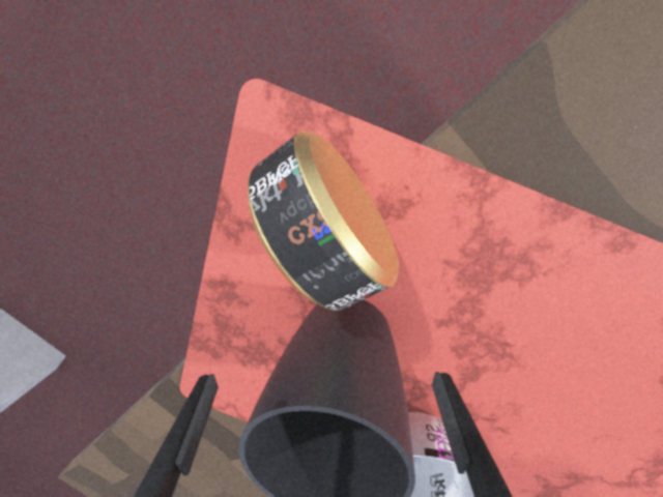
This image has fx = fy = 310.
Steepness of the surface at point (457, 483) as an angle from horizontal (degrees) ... 61
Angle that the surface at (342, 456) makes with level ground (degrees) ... 86
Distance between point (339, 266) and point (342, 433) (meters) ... 0.139
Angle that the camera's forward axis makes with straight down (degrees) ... 25
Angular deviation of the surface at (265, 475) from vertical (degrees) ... 1
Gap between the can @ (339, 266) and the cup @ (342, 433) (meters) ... 0.022
